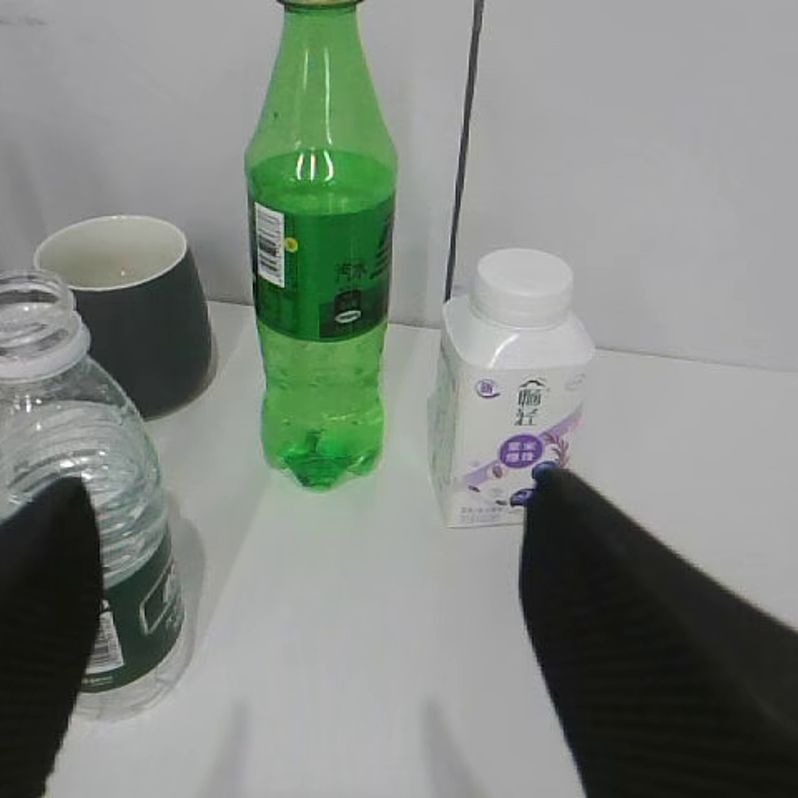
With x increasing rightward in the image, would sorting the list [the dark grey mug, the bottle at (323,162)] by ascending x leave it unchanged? yes
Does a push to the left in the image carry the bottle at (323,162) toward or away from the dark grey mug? toward
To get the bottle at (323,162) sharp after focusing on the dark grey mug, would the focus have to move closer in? yes
